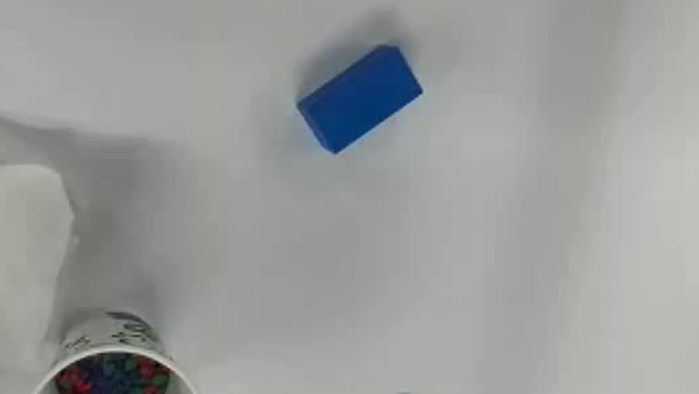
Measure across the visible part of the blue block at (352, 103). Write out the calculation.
True size ≈ 6.3 cm
Opposite edges: (313, 130), (407, 65)
Size in the image = √((407 - 313)² + (130 - 65)²) = 114 px
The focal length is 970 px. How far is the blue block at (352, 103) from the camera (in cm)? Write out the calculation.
Depth = focal length × true size / size in the image = 970 × 6.3 / 114 = 53.6 cm
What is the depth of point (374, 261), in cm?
59.5
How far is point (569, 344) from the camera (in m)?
0.63
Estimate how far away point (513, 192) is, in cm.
59.7
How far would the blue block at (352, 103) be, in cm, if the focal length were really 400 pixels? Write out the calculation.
Depth = focal length × true size / size in the image = 400 × 6.3 / 114 = 22.1 cm
